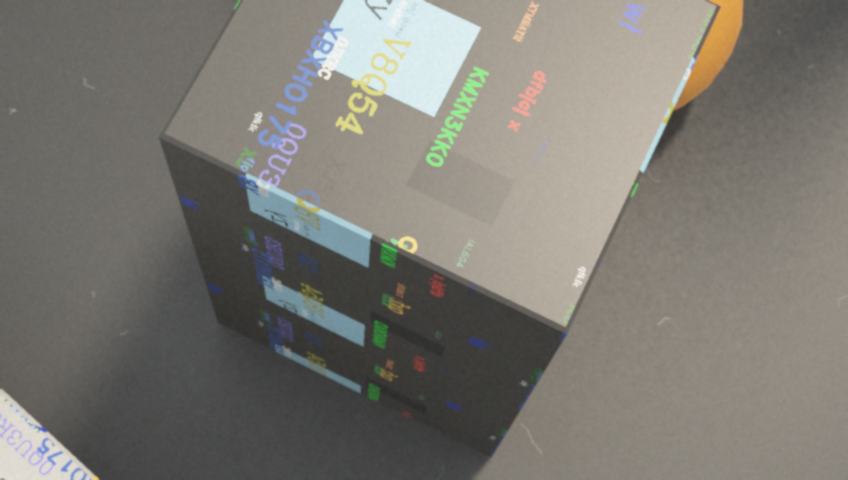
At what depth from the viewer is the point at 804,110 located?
39.8 cm

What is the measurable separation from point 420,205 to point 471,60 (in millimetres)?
28

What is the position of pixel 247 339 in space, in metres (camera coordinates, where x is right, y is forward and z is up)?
(-0.044, 0.371, -0.025)

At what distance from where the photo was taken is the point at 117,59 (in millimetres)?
392

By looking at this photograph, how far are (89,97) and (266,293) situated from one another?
102 mm

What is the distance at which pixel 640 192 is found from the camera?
38.9cm

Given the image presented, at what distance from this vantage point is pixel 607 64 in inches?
10.13

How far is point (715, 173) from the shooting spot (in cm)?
39.2

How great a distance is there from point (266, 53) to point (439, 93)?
0.100ft

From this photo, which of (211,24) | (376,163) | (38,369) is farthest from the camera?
(211,24)

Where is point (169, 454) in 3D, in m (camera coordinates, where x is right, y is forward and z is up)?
(-0.062, 0.362, -0.053)

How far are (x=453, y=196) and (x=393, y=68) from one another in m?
0.03

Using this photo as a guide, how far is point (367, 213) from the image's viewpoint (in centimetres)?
24.7

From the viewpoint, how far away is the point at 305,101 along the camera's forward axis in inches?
9.93

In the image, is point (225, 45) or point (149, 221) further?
point (149, 221)

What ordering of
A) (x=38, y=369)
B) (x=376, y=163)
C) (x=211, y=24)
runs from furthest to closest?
(x=211, y=24)
(x=38, y=369)
(x=376, y=163)

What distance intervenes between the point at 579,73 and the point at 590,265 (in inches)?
1.37

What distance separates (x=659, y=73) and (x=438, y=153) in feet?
0.14

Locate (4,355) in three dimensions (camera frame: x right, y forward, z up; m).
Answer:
(-0.104, 0.367, -0.029)

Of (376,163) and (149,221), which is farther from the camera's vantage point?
(149,221)

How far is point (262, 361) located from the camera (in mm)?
370

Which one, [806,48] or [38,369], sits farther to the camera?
[806,48]

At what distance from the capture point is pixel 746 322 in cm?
38.0
